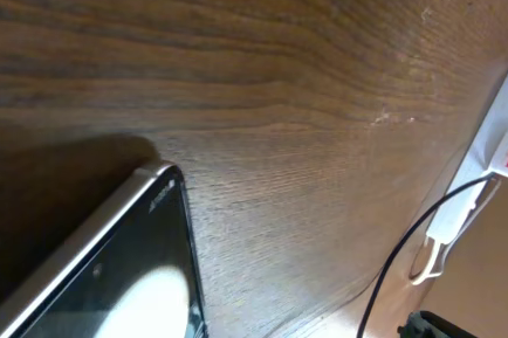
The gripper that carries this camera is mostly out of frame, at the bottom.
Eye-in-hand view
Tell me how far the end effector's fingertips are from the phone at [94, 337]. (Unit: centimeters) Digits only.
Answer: 3.4
